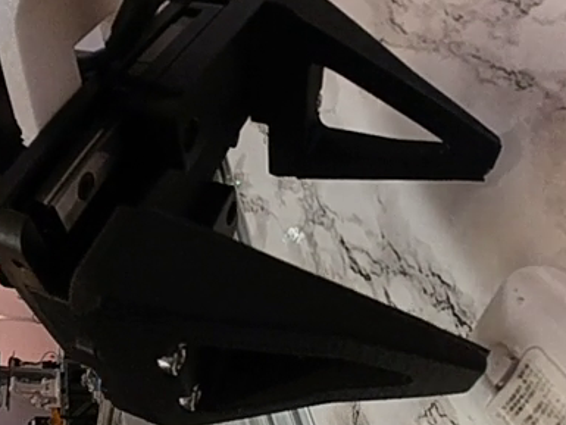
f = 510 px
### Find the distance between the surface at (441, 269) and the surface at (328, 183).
8.9 centimetres.

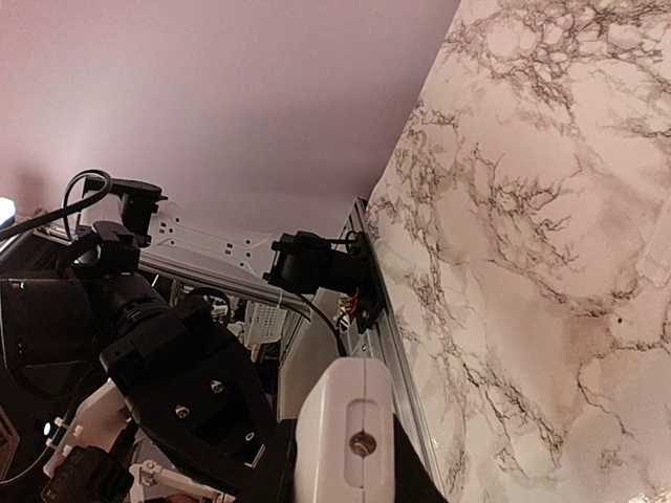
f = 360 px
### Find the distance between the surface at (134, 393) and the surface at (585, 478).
24.6 centimetres.

